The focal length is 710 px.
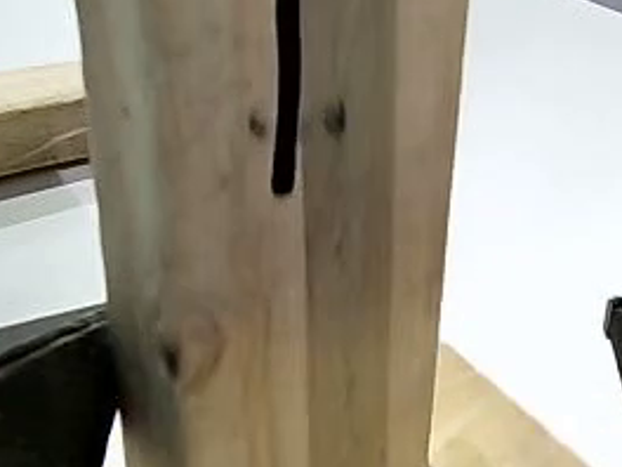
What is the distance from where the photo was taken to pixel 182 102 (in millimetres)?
68

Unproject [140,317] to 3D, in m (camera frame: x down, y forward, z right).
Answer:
(0.009, 0.080, -0.019)

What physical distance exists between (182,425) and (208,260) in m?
0.020

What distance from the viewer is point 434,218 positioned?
0.090 metres

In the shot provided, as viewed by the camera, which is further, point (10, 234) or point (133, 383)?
point (10, 234)

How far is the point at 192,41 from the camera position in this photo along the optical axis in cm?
6.6

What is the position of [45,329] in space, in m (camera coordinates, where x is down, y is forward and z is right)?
(0.011, 0.083, -0.030)

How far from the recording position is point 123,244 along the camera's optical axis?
0.262ft

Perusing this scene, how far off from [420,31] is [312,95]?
0.015 metres

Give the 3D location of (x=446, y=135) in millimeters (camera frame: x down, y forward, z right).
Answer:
(-12, 87, 16)

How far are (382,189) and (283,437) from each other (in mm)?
32

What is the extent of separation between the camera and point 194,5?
0.065 meters

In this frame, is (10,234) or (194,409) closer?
(194,409)

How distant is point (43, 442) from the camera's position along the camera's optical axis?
0.075 m

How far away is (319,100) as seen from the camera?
7.4 centimetres

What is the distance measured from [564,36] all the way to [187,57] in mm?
368

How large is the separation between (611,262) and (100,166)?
0.592 ft

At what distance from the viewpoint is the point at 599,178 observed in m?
0.262

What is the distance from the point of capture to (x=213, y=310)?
0.076 meters
